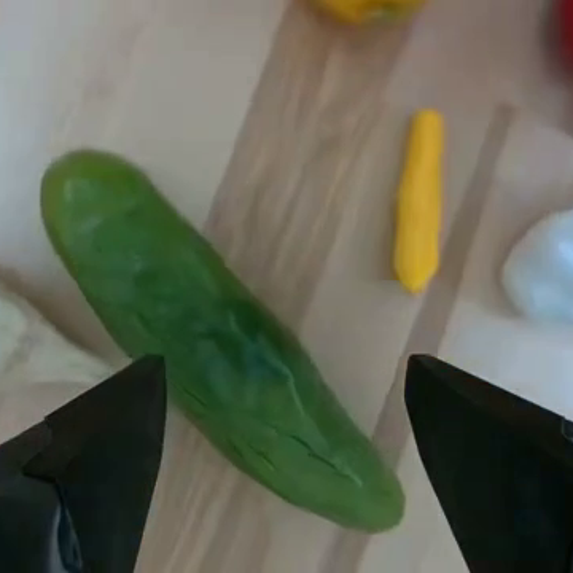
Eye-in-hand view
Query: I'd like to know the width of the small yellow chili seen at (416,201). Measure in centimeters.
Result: 1.6 cm
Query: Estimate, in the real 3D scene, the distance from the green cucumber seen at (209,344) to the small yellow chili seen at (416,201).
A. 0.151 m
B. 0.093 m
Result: B
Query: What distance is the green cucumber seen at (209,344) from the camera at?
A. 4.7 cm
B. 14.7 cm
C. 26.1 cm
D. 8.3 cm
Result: B
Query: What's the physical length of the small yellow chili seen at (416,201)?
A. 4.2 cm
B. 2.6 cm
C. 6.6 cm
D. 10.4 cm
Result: C
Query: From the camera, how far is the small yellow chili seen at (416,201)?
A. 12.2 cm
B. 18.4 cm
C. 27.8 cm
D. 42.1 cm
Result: B
